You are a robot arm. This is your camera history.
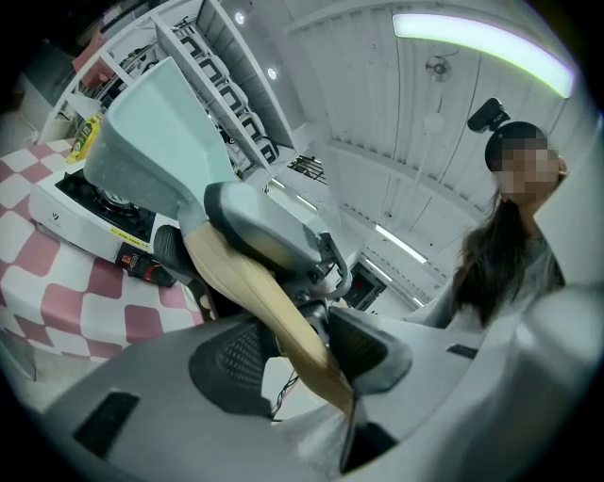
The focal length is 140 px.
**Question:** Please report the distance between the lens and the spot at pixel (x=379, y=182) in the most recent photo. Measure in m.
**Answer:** Approximately 2.35 m.

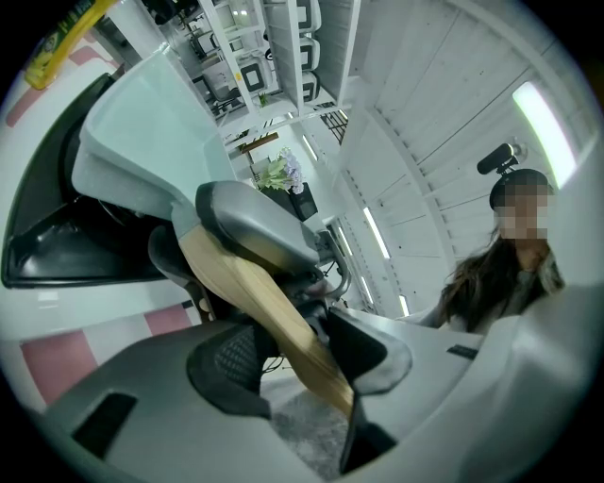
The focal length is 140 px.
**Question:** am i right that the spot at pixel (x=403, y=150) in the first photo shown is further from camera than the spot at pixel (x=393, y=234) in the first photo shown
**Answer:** No.

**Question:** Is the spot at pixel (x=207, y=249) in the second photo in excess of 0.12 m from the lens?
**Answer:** No.

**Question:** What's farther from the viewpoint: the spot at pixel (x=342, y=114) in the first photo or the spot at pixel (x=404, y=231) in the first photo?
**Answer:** The spot at pixel (x=404, y=231) in the first photo.

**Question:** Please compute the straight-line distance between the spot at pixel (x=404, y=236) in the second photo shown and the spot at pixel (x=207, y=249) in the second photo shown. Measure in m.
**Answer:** Approximately 3.36 m.

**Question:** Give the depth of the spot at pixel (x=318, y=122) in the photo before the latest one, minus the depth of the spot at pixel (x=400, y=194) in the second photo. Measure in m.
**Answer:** -0.29 m.

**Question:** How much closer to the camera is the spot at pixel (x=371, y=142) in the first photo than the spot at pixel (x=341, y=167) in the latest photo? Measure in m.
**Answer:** 1.82 m.

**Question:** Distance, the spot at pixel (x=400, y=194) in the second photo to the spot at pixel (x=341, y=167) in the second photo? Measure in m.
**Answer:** Approximately 1.95 m.

